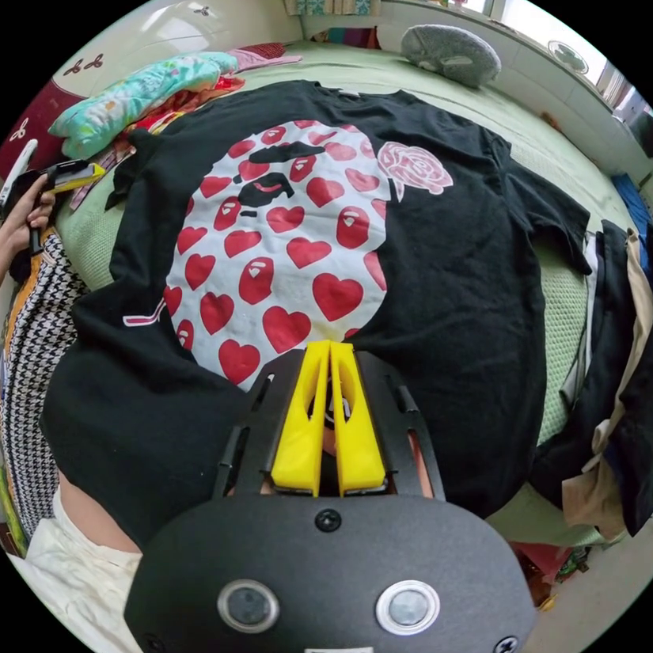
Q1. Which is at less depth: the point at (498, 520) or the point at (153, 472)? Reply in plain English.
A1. The point at (153, 472) is the nearer one.

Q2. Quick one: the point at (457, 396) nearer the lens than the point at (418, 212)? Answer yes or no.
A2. yes

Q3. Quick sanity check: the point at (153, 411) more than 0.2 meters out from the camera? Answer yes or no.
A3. no

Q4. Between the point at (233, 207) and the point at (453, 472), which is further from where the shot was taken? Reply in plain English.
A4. That would be the point at (233, 207).

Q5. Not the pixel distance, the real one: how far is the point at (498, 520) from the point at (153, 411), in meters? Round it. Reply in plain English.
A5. Roughly 0.33 meters.

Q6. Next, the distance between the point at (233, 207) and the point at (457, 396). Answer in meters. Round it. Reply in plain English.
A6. roughly 0.27 meters

